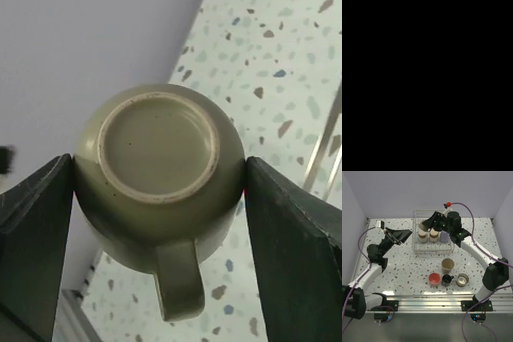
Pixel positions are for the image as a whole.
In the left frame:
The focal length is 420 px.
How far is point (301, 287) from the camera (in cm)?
8.4
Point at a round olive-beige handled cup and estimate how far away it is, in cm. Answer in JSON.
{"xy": [157, 148], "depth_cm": 13.4}
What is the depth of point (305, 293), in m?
0.082
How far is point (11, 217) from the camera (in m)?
0.092
